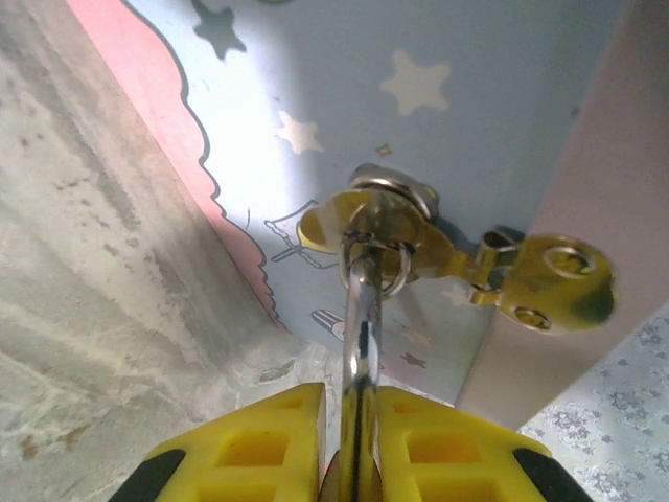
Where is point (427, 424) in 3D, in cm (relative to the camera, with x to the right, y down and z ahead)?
(1.5, 3.0, 7.1)

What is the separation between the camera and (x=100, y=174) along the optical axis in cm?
6.2

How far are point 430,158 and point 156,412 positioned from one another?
0.083m

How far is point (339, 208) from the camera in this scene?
62mm

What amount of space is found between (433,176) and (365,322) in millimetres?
24

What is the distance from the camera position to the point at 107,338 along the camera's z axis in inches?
2.87

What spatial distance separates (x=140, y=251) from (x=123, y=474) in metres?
0.052

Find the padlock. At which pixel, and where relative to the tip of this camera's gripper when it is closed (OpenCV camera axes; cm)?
(361, 345), offset (0.2, -2.1, -3.1)

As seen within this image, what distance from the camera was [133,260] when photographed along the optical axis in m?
0.073

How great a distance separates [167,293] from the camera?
0.084 metres

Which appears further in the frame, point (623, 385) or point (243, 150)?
point (623, 385)

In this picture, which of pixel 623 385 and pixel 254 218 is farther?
pixel 623 385

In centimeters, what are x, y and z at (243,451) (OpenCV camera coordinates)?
(-1.7, 3.5, 7.1)

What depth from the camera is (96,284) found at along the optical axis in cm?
6.8

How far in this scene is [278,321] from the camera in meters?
0.126

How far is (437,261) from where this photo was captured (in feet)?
0.206

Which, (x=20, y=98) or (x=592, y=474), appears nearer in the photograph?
(x=20, y=98)
